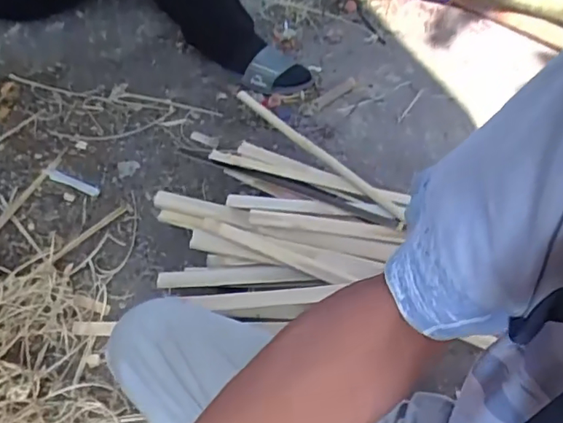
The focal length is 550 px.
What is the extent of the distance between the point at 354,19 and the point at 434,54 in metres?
0.260

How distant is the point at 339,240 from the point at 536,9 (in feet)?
2.874

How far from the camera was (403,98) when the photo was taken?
4.197 ft

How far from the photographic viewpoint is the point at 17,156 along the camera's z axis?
4.024 ft

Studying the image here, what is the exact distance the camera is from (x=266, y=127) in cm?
122.3

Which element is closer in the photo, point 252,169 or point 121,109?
point 252,169

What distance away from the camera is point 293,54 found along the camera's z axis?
4.607ft

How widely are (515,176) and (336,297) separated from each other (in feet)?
0.440

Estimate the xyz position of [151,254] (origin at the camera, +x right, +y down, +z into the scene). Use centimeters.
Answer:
(-25.2, 8.4, 107.4)

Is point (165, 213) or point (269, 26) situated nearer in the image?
point (165, 213)

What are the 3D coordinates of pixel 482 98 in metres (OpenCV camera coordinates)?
(0.466, -0.262, 1.272)

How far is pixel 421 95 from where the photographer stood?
1.281m

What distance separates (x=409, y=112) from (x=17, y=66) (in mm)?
1040

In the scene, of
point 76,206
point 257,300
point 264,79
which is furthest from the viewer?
point 264,79

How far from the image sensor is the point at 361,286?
36.5 centimetres

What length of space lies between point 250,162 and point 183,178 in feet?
0.554

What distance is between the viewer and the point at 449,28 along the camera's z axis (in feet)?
4.832

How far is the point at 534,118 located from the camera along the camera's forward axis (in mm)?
298

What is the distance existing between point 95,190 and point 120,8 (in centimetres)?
54.3

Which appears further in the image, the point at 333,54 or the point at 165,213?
the point at 333,54

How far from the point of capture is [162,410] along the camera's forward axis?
1.932 feet

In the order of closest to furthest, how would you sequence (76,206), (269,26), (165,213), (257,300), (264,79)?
(257,300) < (165,213) < (76,206) < (264,79) < (269,26)

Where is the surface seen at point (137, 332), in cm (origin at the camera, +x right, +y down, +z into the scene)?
(-16.3, 13.6, 62.2)
